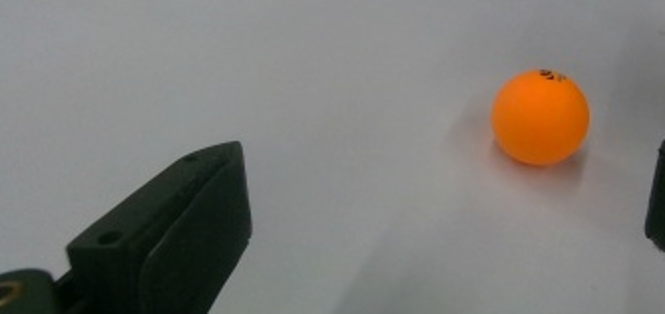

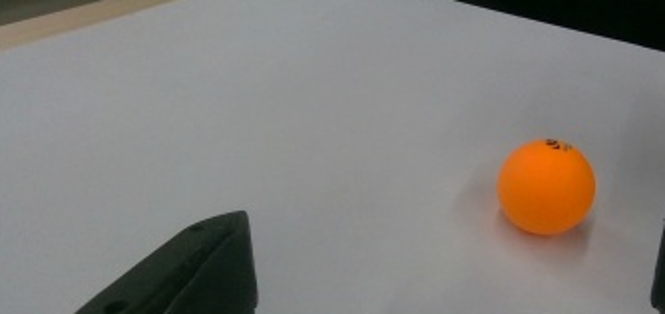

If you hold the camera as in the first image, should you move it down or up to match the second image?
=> up
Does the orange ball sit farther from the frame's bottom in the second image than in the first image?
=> no
